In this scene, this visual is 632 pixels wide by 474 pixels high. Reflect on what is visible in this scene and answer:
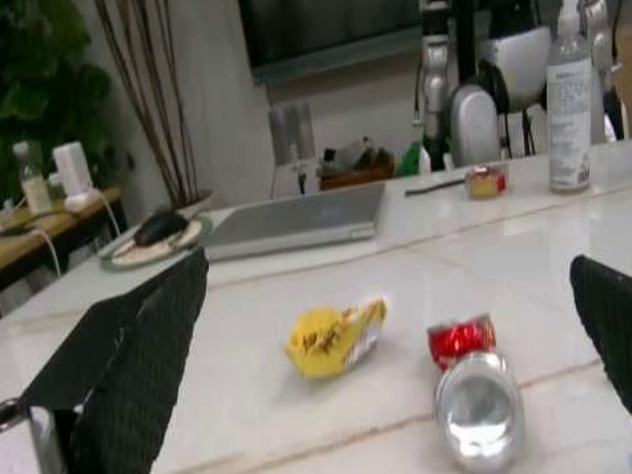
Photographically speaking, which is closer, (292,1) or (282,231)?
(282,231)

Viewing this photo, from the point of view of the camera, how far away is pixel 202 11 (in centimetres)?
253.7

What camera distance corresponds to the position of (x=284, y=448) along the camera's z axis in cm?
33.7

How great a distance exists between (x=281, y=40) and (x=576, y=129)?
1.981m

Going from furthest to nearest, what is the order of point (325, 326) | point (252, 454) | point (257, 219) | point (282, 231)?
1. point (257, 219)
2. point (282, 231)
3. point (325, 326)
4. point (252, 454)

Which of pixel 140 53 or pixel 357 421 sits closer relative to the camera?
pixel 357 421

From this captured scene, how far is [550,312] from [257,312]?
12.91 inches

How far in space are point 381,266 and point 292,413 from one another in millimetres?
233

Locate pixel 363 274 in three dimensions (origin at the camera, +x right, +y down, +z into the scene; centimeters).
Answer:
(6.2, 3.7, 55.0)

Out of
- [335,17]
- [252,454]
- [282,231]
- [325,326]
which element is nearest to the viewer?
[252,454]

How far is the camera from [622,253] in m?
0.440

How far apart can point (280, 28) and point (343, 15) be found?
35.0 cm

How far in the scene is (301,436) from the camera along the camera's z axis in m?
0.343

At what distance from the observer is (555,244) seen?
19.45 inches

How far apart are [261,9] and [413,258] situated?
6.733 ft

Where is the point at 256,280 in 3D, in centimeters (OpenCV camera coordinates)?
(-8.4, 4.6, 61.5)

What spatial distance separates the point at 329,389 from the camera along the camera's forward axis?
14.96 inches

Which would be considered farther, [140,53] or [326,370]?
[140,53]

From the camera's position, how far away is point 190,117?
2.738 metres

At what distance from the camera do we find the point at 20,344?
0.629 m

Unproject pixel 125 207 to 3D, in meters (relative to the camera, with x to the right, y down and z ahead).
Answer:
(-1.247, -0.144, 2.920)

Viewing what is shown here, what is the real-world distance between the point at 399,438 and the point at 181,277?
252 millimetres

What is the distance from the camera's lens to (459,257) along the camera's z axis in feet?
1.718
